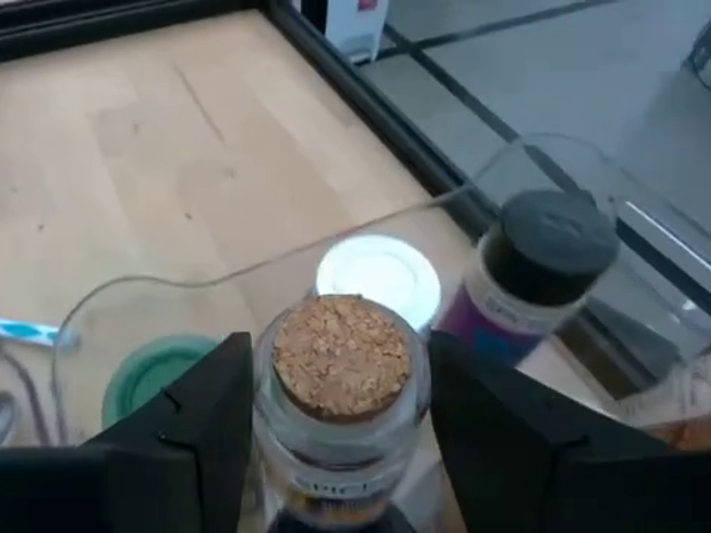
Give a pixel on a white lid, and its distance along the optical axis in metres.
(378, 274), 0.177 m
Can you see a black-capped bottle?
yes
